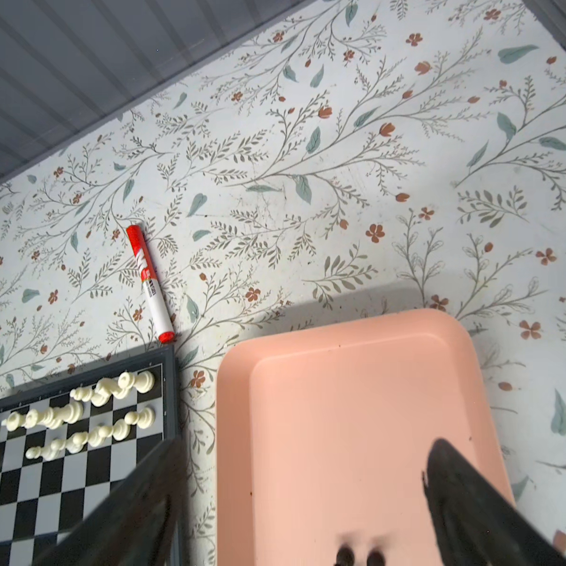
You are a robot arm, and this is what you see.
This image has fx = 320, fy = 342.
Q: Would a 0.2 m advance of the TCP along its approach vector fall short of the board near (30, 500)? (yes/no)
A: no
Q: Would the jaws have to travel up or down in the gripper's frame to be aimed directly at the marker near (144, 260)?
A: Shift down.
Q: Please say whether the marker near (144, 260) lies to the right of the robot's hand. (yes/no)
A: no
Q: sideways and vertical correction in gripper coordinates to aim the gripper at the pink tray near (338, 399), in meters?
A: Go 0.028 m right and 0.107 m down.
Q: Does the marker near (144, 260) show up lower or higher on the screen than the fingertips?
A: The marker near (144, 260) is higher in the camera image.
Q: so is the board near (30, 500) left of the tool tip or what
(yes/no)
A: yes
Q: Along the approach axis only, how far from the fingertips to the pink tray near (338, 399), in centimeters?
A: I'd say 12.1 cm.
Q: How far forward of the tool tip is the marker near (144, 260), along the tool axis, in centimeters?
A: Looks like 25.9 cm.
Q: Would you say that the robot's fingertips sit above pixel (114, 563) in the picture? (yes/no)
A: Yes.
